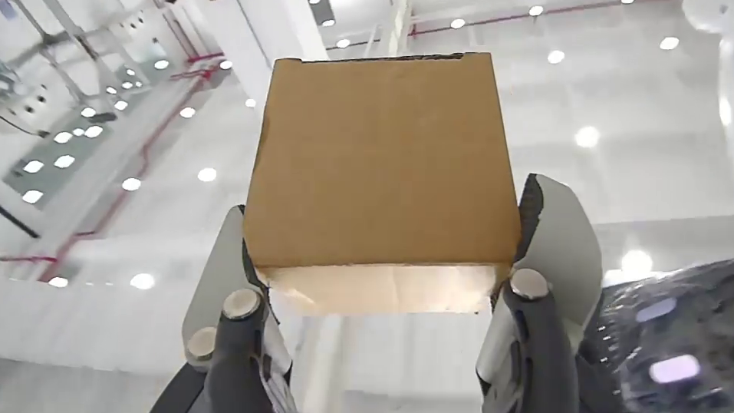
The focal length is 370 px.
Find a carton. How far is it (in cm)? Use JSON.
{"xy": [379, 159], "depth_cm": 11.1}
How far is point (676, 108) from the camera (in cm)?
424.1
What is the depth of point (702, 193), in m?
3.58
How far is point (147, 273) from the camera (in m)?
3.91
